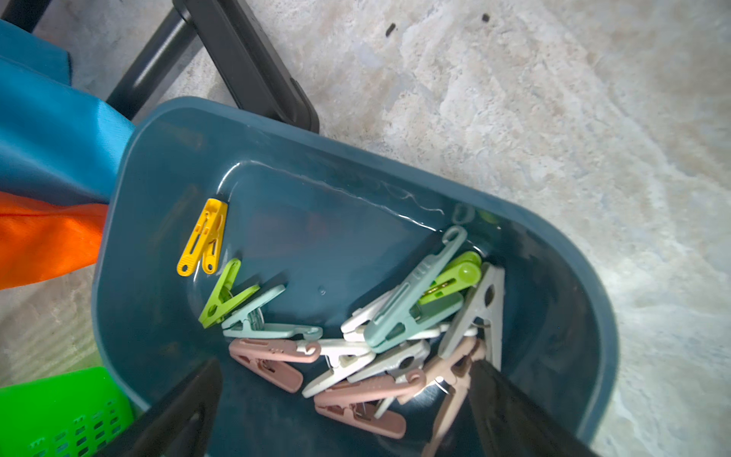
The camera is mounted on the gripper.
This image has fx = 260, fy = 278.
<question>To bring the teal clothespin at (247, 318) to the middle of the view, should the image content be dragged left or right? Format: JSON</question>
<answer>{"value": "right"}</answer>
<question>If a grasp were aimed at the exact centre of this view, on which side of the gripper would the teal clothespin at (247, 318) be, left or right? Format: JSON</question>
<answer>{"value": "left"}</answer>
